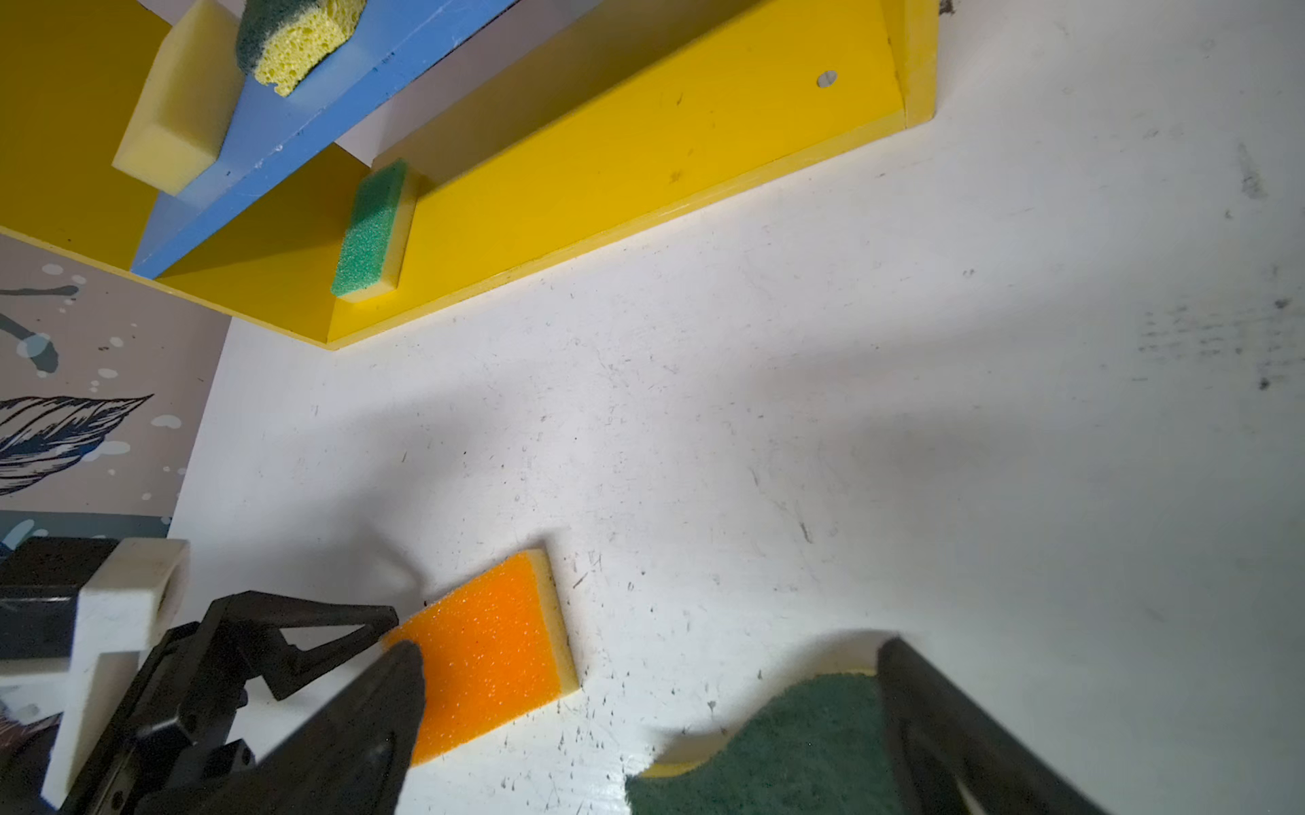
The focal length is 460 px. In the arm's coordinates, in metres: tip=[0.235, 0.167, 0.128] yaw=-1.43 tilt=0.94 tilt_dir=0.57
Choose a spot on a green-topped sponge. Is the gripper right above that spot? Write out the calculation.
Green-topped sponge: pixel (387, 191)
Where the gripper would land: (787, 620)
Error right in the picture ≈ -0.305 m
Error up in the picture ≈ 0.321 m
Picture right, in the arm's axes = (cos(yaw), sin(yaw)) = (cos(-1.43), sin(-1.43)) = (0.140, -0.990)
Picture up, in the arm's axes = (-sin(yaw), cos(yaw)) = (0.990, 0.140)
Move = error right · picture right + error up · picture up = -0.305 · (0.140, -0.990) + 0.321 · (0.990, 0.140) = (0.275, 0.347) m
Goal = tip + move = (0.235, 0.167) + (0.275, 0.347) = (0.510, 0.514) m
Distance to move = √(0.275² + 0.347²) = 0.443 m
Lined up (within 0.02 m)? 0.443 ≥ 0.02, so no
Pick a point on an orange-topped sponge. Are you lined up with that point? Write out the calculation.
Orange-topped sponge: pixel (491, 635)
Where the gripper would land: (787, 620)
Error right in the picture ≈ -0.152 m
Error up in the picture ≈ -0.010 m
Picture right, in the arm's axes = (cos(yaw), sin(yaw)) = (cos(-1.43), sin(-1.43)) = (0.140, -0.990)
Picture up, in the arm's axes = (-sin(yaw), cos(yaw)) = (0.990, 0.140)
Move = error right · picture right + error up · picture up = -0.152 · (0.140, -0.990) + (-0.010) · (0.990, 0.140) = (-0.031, 0.149) m
Goal = tip + move = (0.235, 0.167) + (-0.031, 0.149) = (0.204, 0.316) m
Distance to move = √((-0.031)² + 0.149²) = 0.152 m
Lined up (within 0.02 m)? 0.152 ≥ 0.02, so no
